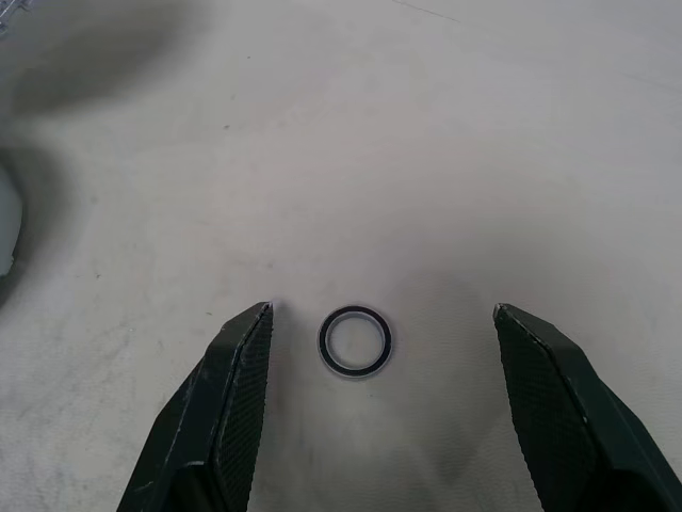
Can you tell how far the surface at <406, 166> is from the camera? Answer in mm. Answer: 136 mm
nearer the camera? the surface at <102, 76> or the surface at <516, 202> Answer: the surface at <516, 202>
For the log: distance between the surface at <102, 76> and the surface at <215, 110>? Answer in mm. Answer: 46 mm
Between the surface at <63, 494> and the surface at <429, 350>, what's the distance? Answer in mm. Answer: 93 mm
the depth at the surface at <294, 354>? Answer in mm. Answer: 109 mm
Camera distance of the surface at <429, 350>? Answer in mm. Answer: 109 mm
